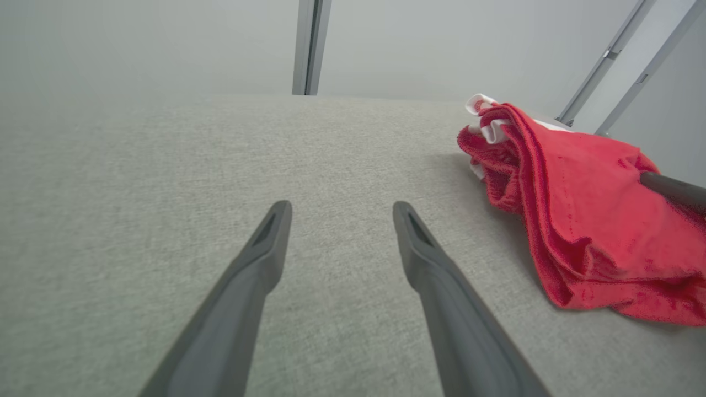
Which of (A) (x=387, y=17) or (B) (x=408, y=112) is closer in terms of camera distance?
(B) (x=408, y=112)

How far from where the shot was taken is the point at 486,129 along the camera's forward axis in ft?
0.674

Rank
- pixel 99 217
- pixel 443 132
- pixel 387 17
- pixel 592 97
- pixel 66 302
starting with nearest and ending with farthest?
1. pixel 66 302
2. pixel 99 217
3. pixel 443 132
4. pixel 387 17
5. pixel 592 97

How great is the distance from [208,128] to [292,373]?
7.39 inches

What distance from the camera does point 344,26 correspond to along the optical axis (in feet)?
1.884

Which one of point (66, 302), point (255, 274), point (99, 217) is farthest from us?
point (99, 217)

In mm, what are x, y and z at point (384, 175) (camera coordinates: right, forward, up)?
(25, 208, 12)

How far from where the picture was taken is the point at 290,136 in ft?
0.741

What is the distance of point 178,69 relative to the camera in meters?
0.493

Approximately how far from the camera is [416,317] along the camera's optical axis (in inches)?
5.04

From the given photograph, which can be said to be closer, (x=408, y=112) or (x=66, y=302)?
(x=66, y=302)

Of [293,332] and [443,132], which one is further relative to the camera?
[443,132]

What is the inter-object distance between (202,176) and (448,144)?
0.734 ft

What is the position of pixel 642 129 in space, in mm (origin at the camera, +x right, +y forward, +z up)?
(982, 864, 209)

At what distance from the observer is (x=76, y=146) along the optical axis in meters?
0.170

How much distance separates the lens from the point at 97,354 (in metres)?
0.091

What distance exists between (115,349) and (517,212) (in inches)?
8.98

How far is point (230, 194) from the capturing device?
0.529 ft

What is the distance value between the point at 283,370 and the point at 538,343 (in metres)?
0.125

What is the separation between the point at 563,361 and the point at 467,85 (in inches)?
31.74

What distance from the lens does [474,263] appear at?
0.161m

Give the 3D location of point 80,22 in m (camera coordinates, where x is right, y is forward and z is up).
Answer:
(-0.433, 0.397, 0.268)

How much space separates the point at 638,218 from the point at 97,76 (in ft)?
2.414
